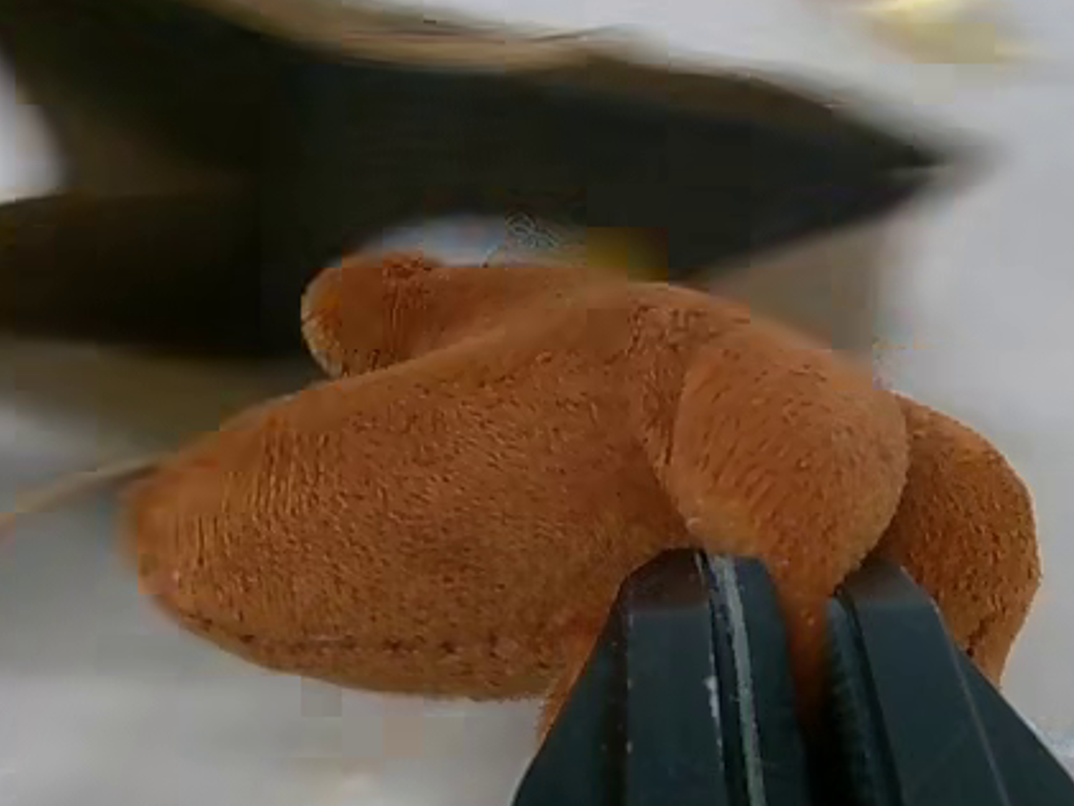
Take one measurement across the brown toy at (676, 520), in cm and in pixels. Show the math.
Actual size: about 10.1 cm
Endpoints: (222, 425), (1033, 595)
Size in the image = sqrt((1033 - 222)^2 + (595 - 425)^2) = 829 px
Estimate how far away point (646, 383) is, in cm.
10.8
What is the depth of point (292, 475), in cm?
11.8
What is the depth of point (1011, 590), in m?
0.10
